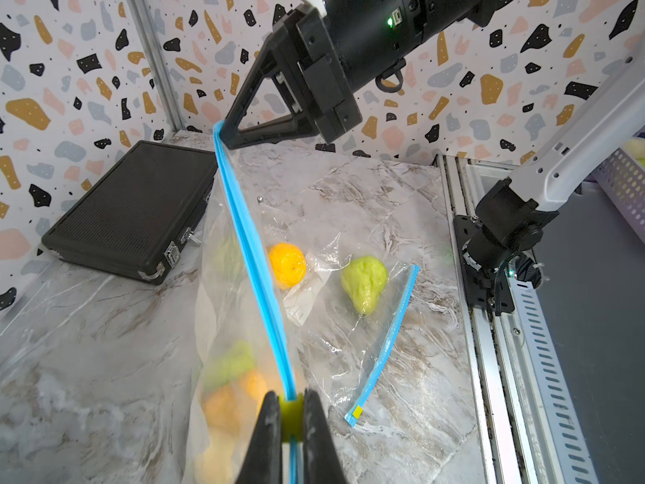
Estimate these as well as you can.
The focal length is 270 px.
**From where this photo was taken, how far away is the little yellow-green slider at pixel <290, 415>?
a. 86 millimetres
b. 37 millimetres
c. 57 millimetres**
a.

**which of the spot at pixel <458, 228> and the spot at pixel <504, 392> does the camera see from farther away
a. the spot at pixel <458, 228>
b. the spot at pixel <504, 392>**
a.

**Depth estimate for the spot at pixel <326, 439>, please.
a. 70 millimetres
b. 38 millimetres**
a.

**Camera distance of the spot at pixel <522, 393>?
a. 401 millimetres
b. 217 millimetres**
a.

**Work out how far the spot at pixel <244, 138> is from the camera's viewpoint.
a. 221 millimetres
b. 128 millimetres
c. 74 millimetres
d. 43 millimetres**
a.

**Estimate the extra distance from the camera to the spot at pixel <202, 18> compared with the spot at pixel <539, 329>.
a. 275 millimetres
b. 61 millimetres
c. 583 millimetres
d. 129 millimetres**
d.

